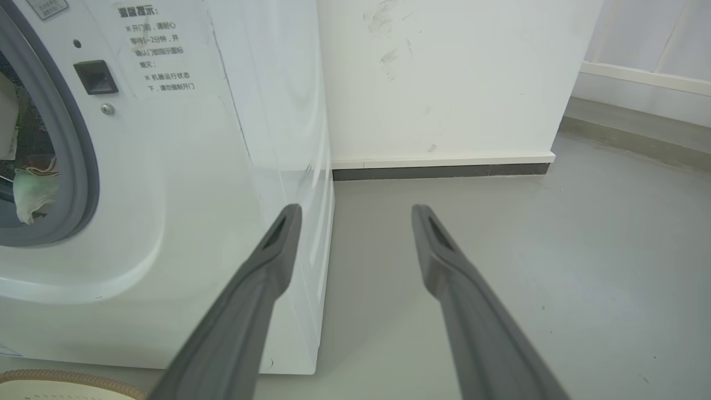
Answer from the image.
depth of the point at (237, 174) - 211 mm
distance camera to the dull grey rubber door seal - 227 mm
